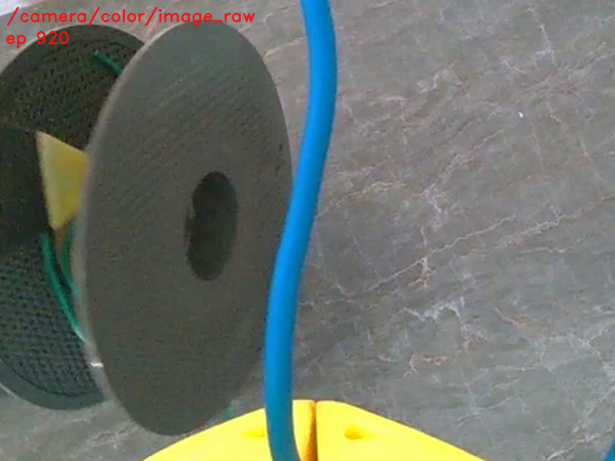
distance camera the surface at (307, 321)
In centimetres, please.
38.0
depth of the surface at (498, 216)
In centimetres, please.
35.5
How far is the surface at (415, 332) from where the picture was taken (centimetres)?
35.1
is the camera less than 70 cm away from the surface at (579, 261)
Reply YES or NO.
YES
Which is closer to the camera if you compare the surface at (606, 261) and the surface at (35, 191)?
surface at (35, 191)
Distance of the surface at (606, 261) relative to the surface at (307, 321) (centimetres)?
17.4
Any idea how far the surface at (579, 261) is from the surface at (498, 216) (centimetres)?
5.1
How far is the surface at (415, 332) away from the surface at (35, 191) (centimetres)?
21.7
